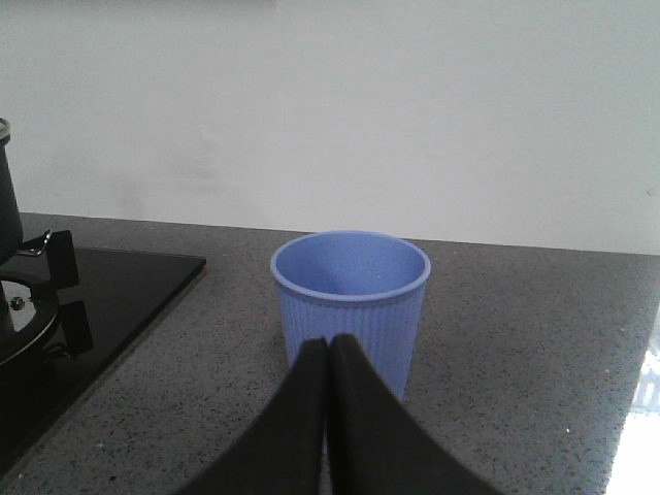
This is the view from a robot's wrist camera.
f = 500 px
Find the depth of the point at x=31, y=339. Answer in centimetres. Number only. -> 36.4
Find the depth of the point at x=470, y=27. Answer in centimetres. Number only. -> 48.7
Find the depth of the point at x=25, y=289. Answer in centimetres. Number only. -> 42.2
